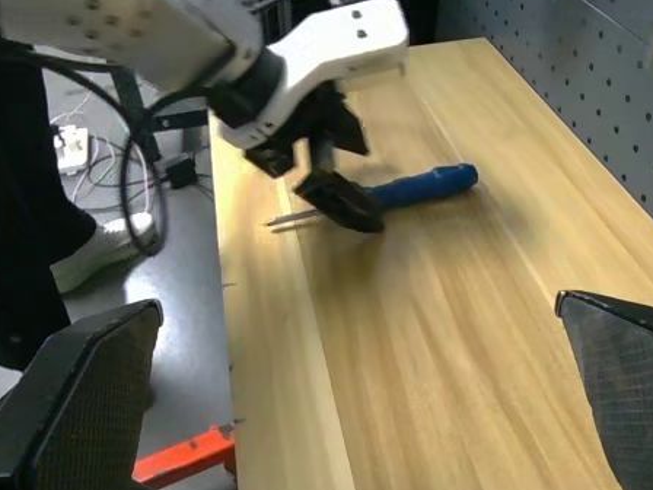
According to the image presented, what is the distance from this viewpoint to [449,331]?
0.326 meters

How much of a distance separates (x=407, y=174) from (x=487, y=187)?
0.197 feet

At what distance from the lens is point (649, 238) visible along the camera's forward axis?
1.222 feet

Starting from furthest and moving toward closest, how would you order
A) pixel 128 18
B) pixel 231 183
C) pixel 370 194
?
pixel 231 183
pixel 370 194
pixel 128 18

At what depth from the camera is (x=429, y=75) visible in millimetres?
558

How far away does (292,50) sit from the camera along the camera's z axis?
32.5 centimetres

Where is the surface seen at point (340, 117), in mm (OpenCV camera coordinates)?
(8, -78, 355)

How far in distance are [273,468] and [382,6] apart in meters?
0.254

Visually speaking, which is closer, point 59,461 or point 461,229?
point 59,461

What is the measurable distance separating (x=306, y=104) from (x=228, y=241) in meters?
0.116

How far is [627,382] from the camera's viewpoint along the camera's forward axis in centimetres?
8.3

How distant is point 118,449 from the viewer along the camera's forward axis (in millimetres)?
79

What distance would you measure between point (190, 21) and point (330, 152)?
114 mm

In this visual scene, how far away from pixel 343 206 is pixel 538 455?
0.590ft

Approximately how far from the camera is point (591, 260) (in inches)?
14.23

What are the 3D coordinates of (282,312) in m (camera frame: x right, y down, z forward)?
(-0.027, 0.041, 0.347)

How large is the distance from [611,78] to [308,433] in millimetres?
322

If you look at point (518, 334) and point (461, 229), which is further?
point (461, 229)

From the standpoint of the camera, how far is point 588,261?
0.360 metres

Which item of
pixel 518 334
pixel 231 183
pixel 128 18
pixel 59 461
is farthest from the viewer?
pixel 231 183

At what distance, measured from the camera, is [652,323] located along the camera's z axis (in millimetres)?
79

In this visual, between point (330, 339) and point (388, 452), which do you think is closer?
point (388, 452)

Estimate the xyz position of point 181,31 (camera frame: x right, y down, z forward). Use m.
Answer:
(-0.071, -0.104, 0.280)
